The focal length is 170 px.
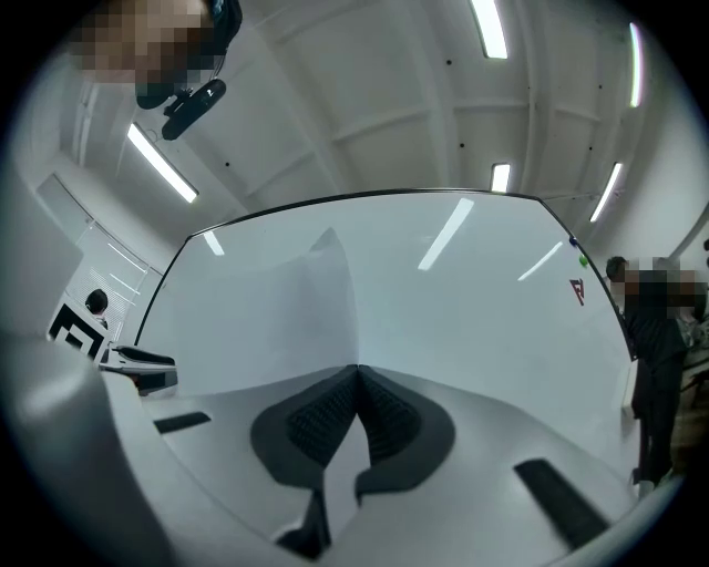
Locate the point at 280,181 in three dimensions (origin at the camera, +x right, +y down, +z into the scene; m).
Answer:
(-1.171, -1.591, 2.258)

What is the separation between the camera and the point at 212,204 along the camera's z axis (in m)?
2.161

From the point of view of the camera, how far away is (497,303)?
18.9cm

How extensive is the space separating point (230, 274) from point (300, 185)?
8.708ft

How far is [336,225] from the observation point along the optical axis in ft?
1.065

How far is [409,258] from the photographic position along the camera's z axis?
0.250 m

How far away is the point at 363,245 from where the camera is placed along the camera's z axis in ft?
0.919

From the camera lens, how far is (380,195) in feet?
1.219

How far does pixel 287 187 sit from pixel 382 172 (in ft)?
4.995

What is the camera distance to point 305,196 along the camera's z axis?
8.351ft

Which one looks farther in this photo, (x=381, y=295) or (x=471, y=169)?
(x=471, y=169)

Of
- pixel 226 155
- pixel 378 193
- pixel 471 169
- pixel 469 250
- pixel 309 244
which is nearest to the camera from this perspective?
pixel 469 250

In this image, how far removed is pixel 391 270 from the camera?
0.795 feet

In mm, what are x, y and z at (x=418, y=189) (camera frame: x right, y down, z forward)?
(158, -234, 377)

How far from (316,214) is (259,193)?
2845mm

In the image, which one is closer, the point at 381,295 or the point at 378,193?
the point at 381,295

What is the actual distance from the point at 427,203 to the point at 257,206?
10.275ft

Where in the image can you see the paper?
(266, 310)
